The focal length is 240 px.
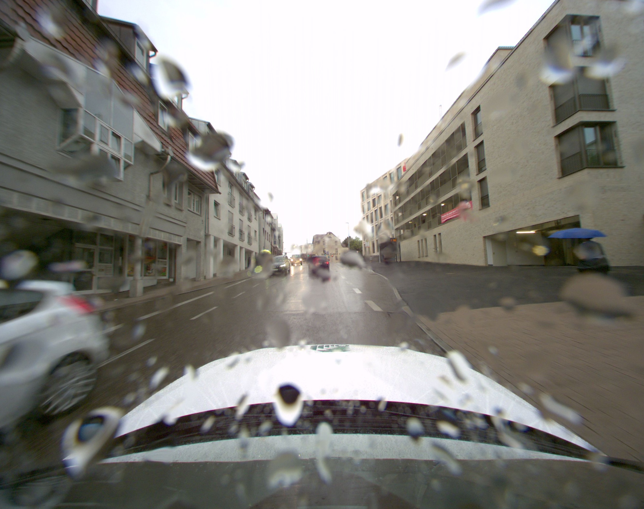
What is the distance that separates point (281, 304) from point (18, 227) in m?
9.71

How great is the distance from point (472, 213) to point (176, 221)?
21726 mm

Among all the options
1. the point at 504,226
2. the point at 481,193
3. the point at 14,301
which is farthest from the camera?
the point at 481,193

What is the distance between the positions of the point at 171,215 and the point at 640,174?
23708 mm

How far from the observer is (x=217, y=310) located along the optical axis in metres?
7.31

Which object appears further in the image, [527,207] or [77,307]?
[527,207]

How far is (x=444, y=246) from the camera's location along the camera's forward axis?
81.4ft

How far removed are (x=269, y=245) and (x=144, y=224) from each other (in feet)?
103

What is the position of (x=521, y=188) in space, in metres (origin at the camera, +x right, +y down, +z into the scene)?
(12.46, -4.10, 15.38)

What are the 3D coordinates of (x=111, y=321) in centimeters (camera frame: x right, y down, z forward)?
(-266, 84, 298)

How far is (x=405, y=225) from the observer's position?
1517 inches

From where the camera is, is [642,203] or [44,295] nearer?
[44,295]

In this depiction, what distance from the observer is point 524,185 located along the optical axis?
15.1 metres

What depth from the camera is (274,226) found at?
4757 centimetres

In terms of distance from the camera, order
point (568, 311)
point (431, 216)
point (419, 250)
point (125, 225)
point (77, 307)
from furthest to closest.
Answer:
point (419, 250) > point (431, 216) > point (125, 225) > point (568, 311) > point (77, 307)

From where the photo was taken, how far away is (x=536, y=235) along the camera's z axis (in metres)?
19.1

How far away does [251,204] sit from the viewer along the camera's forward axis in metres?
29.7

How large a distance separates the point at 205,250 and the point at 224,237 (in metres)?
3.29

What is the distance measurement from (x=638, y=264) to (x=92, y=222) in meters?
21.5

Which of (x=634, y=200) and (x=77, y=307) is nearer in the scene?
(x=77, y=307)

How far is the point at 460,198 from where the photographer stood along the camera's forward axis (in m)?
24.6

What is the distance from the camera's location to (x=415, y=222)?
117ft

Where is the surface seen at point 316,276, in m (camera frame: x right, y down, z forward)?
(-0.67, 1.59, 16.35)
